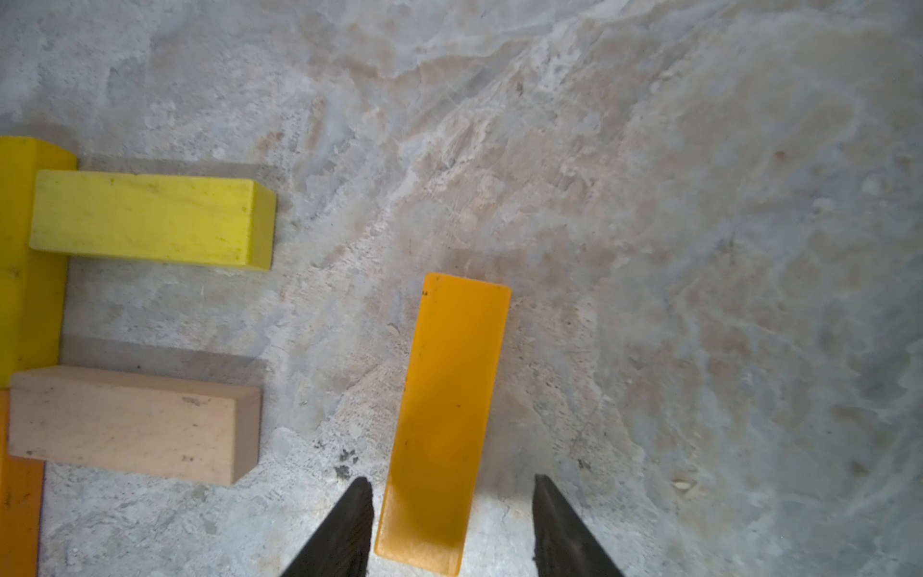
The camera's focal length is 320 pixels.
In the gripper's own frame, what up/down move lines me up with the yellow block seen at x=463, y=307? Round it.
4 cm up
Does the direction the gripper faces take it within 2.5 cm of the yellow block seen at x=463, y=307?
No
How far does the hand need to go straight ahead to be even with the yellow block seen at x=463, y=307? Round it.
Approx. 3 cm
